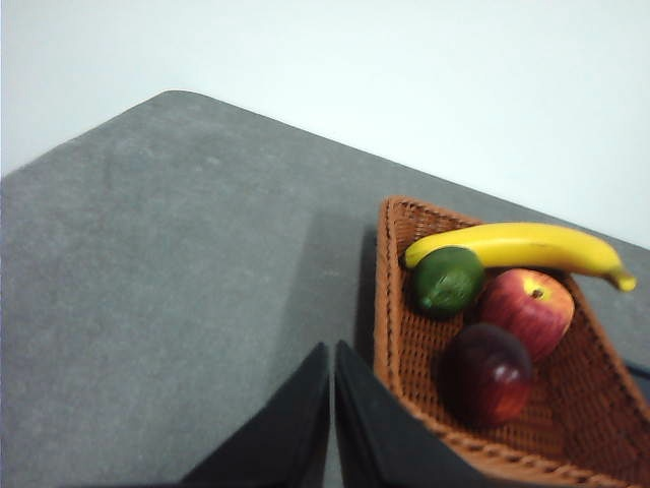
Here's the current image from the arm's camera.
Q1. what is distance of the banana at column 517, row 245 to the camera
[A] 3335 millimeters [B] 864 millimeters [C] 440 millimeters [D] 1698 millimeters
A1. C

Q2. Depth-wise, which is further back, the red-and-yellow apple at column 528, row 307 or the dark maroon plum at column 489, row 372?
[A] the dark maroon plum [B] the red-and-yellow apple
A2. B

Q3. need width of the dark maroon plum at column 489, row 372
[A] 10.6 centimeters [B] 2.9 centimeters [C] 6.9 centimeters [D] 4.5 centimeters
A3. C

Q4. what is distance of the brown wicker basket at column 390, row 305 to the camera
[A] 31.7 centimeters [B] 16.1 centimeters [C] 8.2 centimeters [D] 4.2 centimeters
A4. A

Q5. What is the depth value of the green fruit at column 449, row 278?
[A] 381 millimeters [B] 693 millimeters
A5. A

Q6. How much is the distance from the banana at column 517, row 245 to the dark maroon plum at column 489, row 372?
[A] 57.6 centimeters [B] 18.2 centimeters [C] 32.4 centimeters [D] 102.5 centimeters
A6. B

